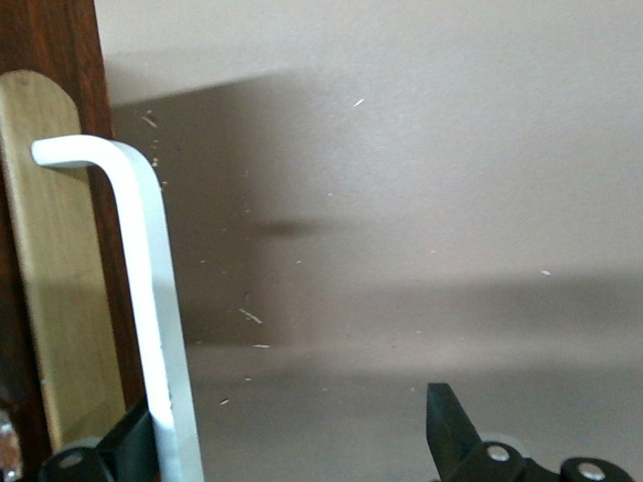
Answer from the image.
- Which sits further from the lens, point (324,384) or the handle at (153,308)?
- point (324,384)
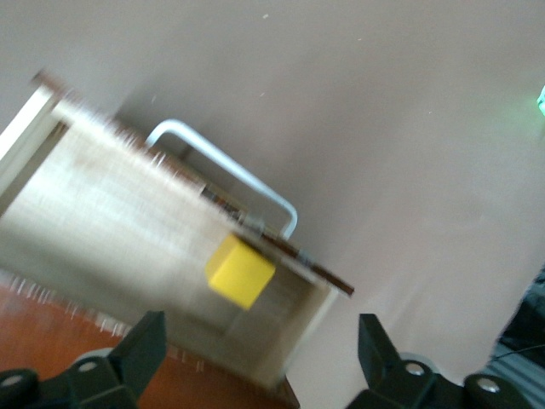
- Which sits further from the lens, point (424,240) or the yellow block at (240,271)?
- point (424,240)
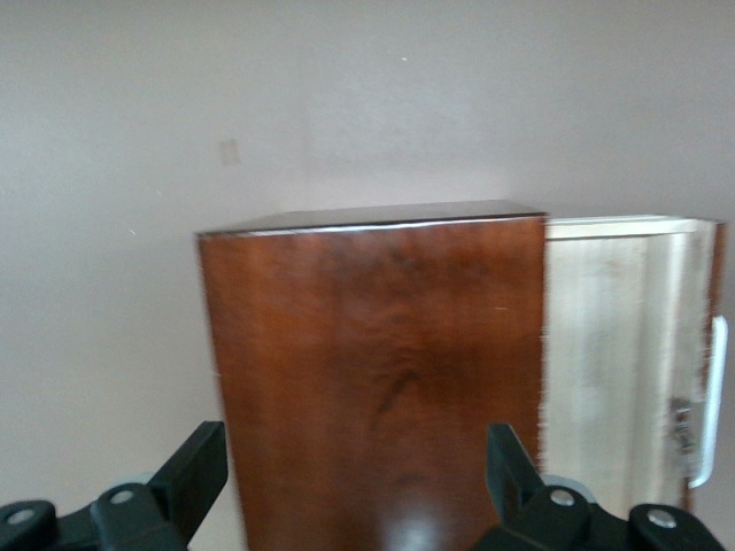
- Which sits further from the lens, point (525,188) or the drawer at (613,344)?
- point (525,188)
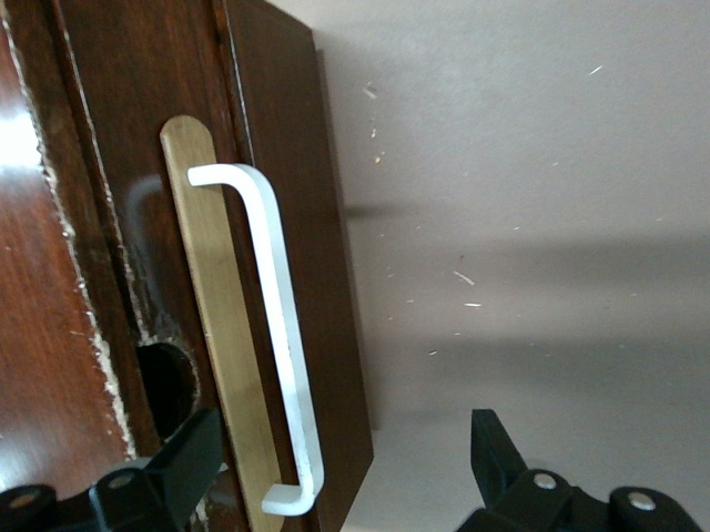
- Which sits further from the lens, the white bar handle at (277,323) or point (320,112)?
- point (320,112)
